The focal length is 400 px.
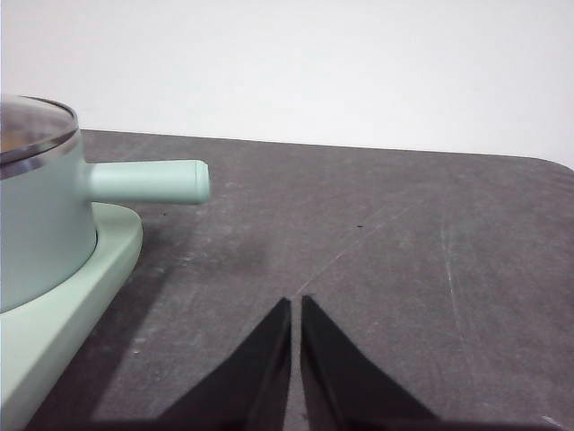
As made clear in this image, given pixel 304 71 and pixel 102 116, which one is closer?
pixel 304 71

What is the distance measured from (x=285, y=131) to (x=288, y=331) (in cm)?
65.7

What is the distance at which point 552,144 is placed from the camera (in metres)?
0.72

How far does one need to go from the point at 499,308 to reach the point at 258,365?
1.099 ft

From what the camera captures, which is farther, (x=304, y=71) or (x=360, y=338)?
(x=304, y=71)

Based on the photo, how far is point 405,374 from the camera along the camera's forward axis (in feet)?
0.94

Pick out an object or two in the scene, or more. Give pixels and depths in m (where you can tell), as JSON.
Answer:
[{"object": "steamer", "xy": [40, 225], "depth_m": 0.242}, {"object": "lid", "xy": [27, 126]}]

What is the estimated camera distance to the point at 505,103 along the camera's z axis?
69.1cm

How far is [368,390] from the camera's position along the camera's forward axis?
0.07 metres

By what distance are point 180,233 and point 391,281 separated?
0.739 feet

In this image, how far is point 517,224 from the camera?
0.50 metres

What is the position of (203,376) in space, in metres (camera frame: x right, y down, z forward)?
(-0.061, 0.110, 0.275)

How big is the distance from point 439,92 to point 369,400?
2.308 ft

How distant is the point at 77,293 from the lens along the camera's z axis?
0.26 m

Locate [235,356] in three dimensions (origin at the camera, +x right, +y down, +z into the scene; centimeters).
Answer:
(-1.3, 3.0, 8.7)

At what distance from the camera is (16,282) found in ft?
0.78

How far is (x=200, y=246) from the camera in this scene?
41.7 centimetres

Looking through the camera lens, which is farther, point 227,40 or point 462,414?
point 227,40
